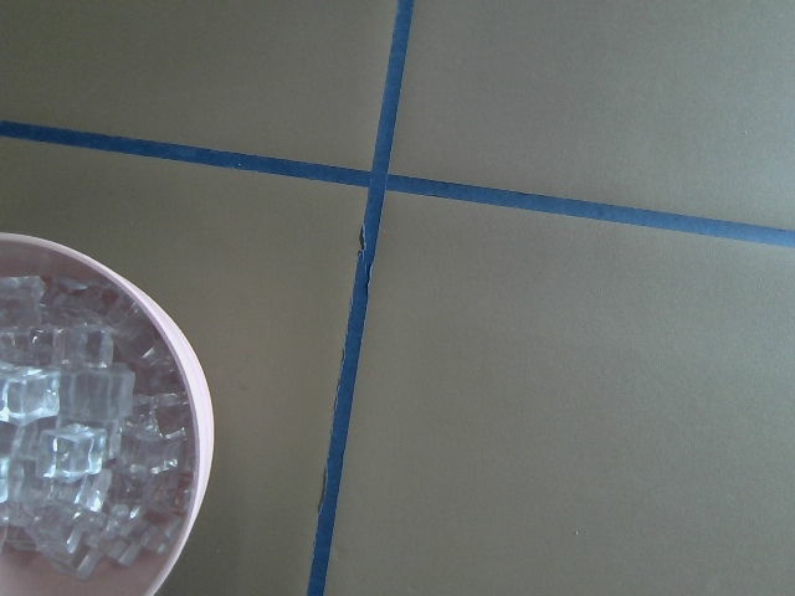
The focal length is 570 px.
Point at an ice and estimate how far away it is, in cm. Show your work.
Position in the image: (70, 450)
Edges: (38, 447), (101, 457)
Apparent span = √((101 - 38)² + (457 - 447)²) = 64 px
Real span ≈ 3.3 cm
Distance from the camera = focal length × real span / apparent span = 570 × 3.3 / 64 = 29.4 cm
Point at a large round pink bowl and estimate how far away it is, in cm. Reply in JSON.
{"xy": [26, 255], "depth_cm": 28.8}
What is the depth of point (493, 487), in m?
0.35
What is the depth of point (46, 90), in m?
0.37
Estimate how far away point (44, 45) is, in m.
0.37
